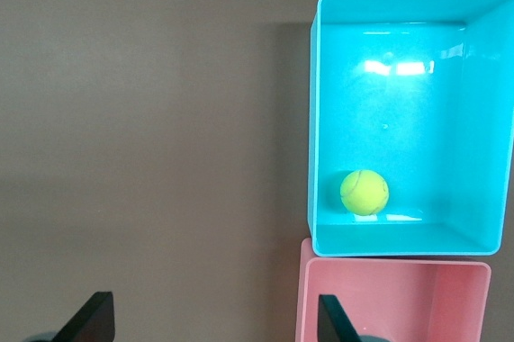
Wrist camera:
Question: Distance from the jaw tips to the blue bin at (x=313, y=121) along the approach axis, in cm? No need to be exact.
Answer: 32

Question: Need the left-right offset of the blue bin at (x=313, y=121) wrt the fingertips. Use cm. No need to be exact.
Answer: 11 to the right

